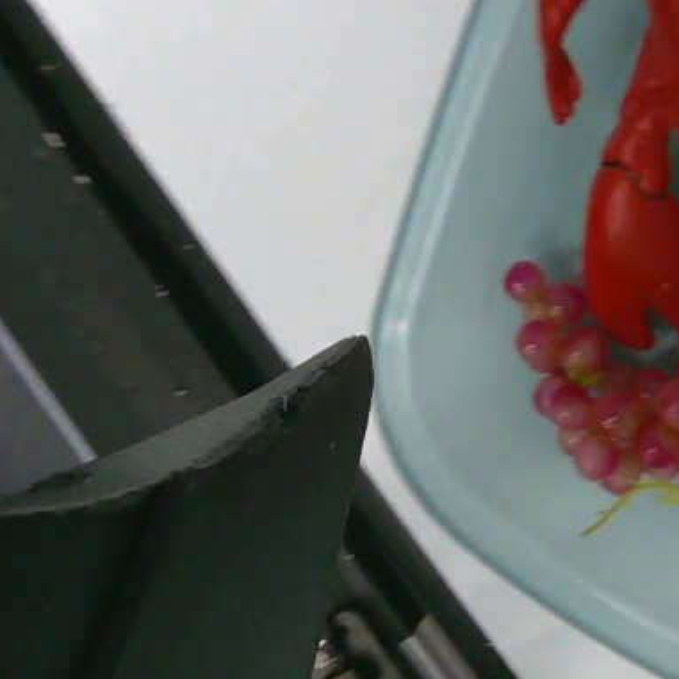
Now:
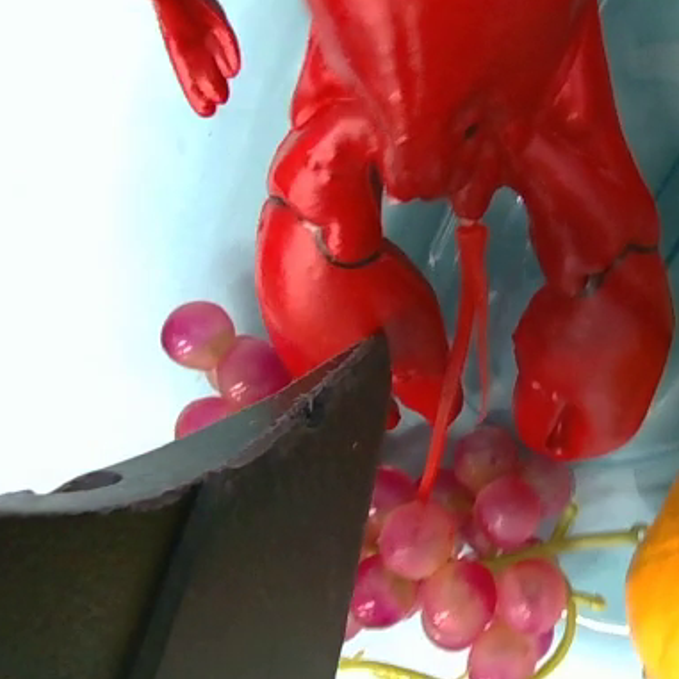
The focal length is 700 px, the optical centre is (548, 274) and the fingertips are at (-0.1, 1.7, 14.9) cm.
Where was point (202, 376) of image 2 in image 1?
[528, 308]
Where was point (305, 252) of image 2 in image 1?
[630, 188]
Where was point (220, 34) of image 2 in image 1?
[577, 76]
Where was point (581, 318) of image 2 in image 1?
out of view
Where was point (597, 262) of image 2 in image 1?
out of view
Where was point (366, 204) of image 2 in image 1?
[664, 159]
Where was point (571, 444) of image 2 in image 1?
out of view
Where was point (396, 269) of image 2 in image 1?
[673, 207]
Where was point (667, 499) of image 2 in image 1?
out of view
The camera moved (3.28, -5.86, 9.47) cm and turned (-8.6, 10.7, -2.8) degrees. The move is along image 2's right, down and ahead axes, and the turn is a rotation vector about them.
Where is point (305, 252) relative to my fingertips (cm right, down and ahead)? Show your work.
Same point in image 1: (630, 188)
Lens distortion: small
With the camera's turn undone = (630, 188) rotated by (8.6, -10.7, 2.8) degrees = (506, 80)
Disparity in x = 506 - 305 = 201 px
Pixels from centre = 506 - 548 = -42 px
Depth = (focal length × move right - pixels from centre × move ahead) / disparity = (700 × 3.28 - (-42) × 9.47) / 201 = (2296 - (-397.74)) / 201 = 2693.74 / 201 = 13.4 cm
Right of the camera = (x - centre x) × depth / focal length = (305 - 548) × 13.4 / 700 = -4.7 cm
Down from the camera = (y - centre y) × depth / focal length = (252 - 274) × 13.4 / 700 = -0.4 cm
From the fingertips = (right, down, depth) - fingertips = (-4.7, -0.4, 13.4) - (-0.1, 1.7, 14.9) = (-4.6, -2.1, -1.5) cm
Between the fingers? no
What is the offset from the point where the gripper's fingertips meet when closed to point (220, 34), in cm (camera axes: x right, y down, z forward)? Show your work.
Same point in image 1: (577, 76)
Lens distortion: small
With the camera's turn undone = (577, 76) rotated by (8.6, -10.7, 2.8) degrees = (456, -48)
Disparity in x = 456 - 220 = 236 px
Pixels from centre = 456 - 548 = -92 px
Depth = (focal length × move right - pixels from centre × move ahead) / disparity = (700 × 3.28 - (-92) × 9.47) / 236 = (2296 - (-871.24)) / 236 = 3167.24 / 236 = 13.4 cm
Right of the camera = (x - centre x) × depth / focal length = (220 - 548) × 13.4 / 700 = -6.3 cm
Down from the camera = (y - centre y) × depth / focal length = (34 - 274) × 13.4 / 700 = -4.6 cm
From the fingertips = (right, down, depth) - fingertips = (-6.3, -4.6, 13.4) - (-0.1, 1.7, 14.9) = (-6.2, -6.3, -1.5) cm
Between the fingers? no
